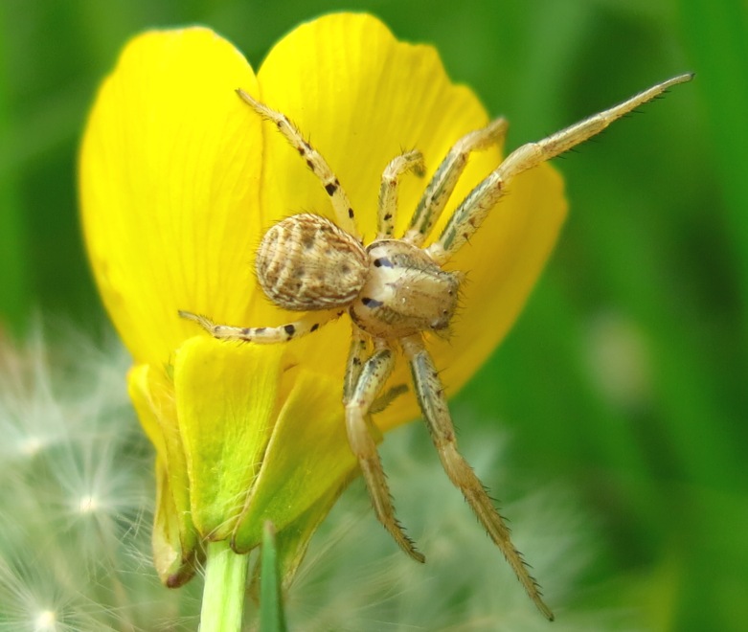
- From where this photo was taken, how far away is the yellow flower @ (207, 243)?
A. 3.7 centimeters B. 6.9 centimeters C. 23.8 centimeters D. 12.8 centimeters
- A
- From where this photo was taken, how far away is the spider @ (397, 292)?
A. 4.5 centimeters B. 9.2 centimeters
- A
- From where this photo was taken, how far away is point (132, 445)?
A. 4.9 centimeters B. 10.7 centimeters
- A
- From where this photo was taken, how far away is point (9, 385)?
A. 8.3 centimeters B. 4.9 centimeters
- B
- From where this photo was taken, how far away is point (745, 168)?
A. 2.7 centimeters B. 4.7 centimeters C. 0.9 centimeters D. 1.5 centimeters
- B
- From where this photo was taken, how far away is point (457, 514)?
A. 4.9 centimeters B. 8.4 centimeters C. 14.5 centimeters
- A
